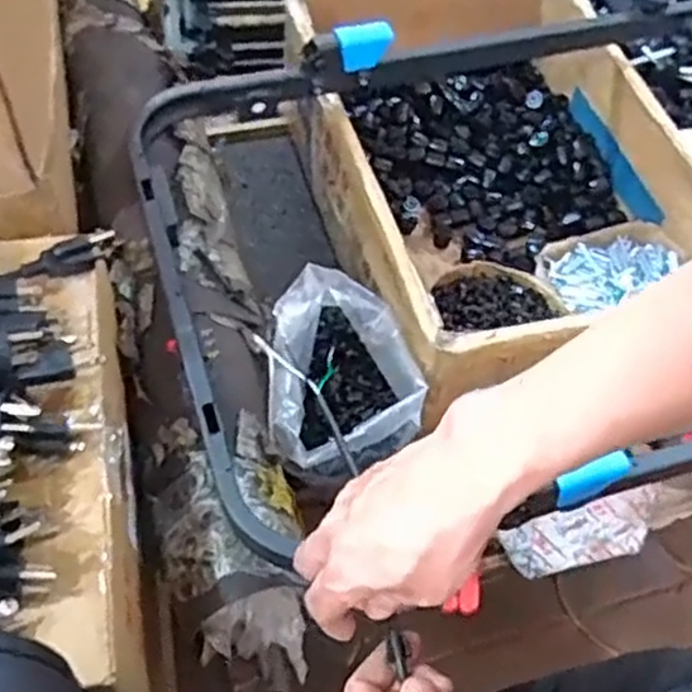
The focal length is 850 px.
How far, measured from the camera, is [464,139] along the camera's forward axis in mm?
1040

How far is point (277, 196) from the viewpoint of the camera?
3.412ft

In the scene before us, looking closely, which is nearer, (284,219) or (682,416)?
(682,416)

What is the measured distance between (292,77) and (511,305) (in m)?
0.310

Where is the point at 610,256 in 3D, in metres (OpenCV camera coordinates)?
(0.279, -0.094, 0.903)

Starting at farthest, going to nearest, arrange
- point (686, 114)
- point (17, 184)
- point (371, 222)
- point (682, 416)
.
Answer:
point (686, 114) > point (371, 222) > point (17, 184) > point (682, 416)

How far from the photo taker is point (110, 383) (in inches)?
26.32

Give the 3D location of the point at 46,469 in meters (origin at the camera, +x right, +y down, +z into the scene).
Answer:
(-0.193, 0.080, 0.541)

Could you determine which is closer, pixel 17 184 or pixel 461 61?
pixel 17 184

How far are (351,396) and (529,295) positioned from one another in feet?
0.726

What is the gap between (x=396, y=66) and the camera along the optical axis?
0.870 metres

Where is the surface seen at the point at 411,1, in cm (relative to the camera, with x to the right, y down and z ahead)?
(7.9, -41.1, 103.2)

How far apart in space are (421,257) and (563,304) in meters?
0.189

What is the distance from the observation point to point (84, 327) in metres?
0.594

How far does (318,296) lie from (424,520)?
353 millimetres

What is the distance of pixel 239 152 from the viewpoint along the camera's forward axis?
3.507 ft

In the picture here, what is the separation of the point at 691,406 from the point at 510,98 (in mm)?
736

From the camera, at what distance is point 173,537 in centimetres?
61.3

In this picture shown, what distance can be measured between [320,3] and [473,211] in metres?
0.298

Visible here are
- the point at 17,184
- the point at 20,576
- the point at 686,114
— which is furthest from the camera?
the point at 686,114

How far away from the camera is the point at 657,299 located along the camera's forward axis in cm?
40.6

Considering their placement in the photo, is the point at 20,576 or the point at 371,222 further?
the point at 371,222

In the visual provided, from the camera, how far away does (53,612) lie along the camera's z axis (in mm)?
490
